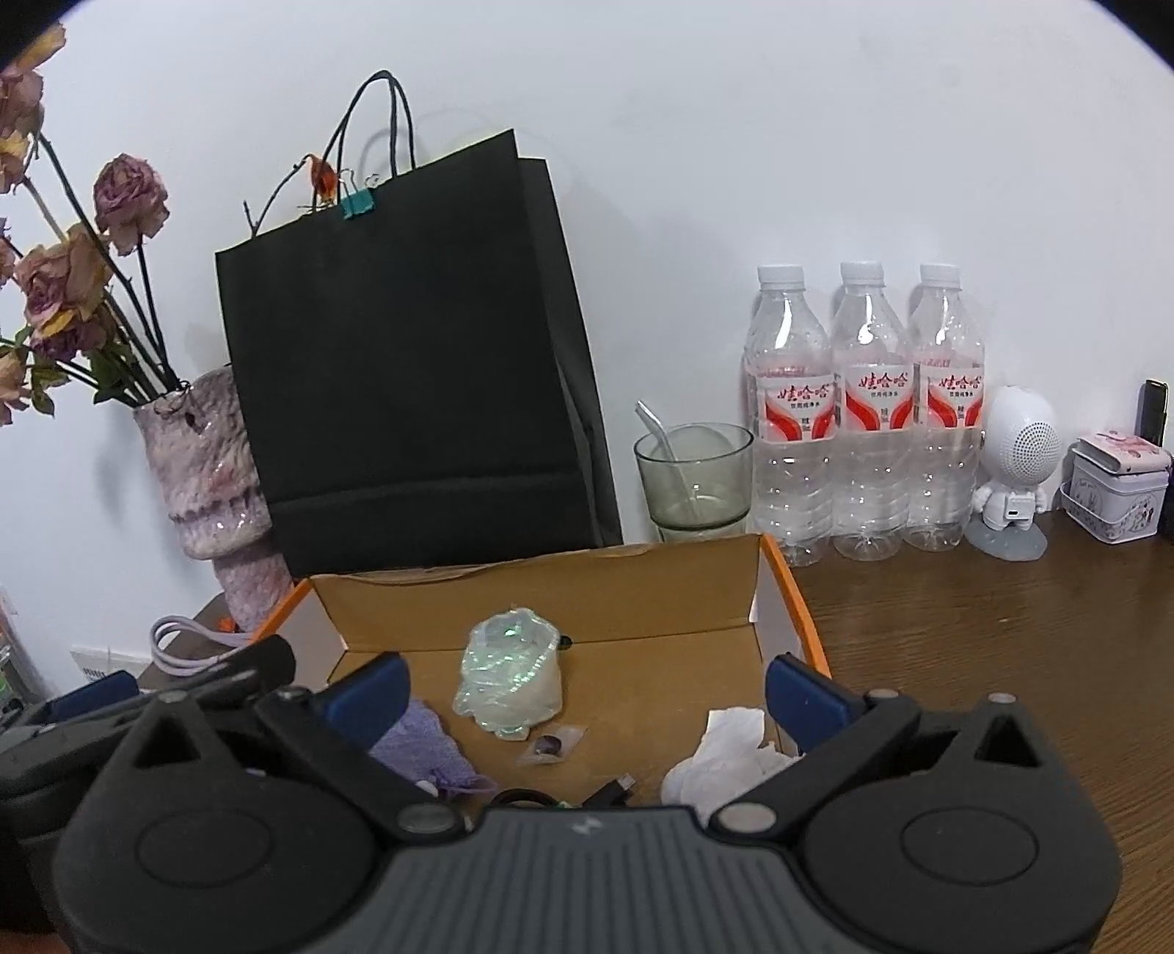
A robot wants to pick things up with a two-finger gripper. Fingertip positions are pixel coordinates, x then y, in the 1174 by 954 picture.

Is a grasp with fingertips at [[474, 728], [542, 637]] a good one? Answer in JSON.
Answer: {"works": false, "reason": "slips"}

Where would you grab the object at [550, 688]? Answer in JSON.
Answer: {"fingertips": [[457, 660], [576, 696]]}

